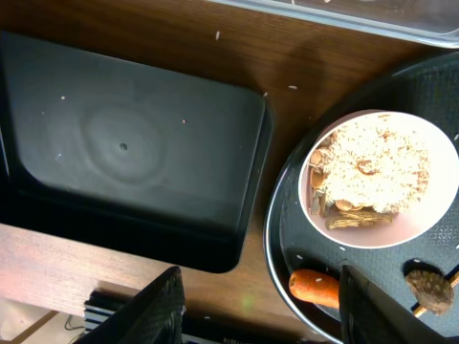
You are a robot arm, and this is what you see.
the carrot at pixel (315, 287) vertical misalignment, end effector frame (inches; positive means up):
-7
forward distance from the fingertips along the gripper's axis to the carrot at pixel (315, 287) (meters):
0.17
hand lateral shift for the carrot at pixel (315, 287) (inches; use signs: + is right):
2
